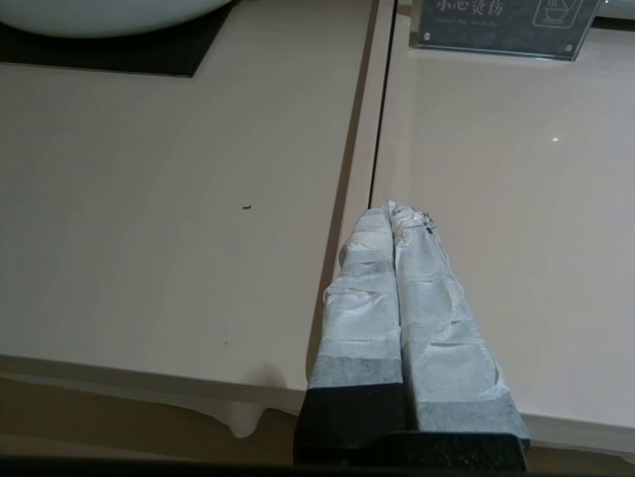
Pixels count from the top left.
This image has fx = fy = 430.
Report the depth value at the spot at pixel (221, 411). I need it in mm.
About 247 mm
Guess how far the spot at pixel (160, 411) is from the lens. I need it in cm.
About 25.8 cm
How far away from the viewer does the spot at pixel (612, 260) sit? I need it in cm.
About 25.6 cm
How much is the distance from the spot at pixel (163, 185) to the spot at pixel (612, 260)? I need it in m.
About 0.316 m
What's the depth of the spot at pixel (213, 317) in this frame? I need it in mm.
About 260 mm
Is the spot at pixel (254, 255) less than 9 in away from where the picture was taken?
No
